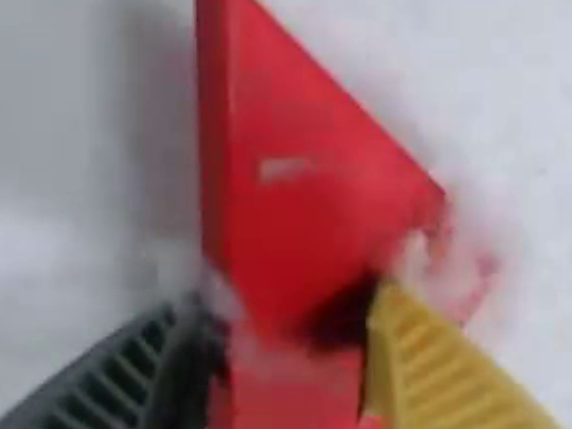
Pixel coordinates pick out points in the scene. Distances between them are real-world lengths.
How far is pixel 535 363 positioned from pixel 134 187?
0.065 meters

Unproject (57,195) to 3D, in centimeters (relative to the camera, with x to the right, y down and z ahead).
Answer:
(-3.0, -0.2, 11.6)

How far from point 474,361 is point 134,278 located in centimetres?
4.7

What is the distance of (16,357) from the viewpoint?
132 mm

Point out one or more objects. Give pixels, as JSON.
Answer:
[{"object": "red triangle", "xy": [291, 166]}]

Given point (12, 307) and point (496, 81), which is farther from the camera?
point (12, 307)

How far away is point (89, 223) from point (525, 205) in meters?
0.058

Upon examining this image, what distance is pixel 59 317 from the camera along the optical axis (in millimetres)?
128

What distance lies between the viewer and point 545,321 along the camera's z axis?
0.130m

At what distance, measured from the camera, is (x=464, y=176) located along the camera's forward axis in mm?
116

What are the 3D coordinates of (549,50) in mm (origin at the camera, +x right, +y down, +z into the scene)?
(31, -19, 104)

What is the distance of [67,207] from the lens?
117mm

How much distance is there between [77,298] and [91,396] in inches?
0.97

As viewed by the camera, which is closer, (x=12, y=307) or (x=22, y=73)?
(x=22, y=73)

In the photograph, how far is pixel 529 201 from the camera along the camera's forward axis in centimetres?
11.8

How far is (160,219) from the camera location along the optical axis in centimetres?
11.8

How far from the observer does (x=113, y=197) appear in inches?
4.58
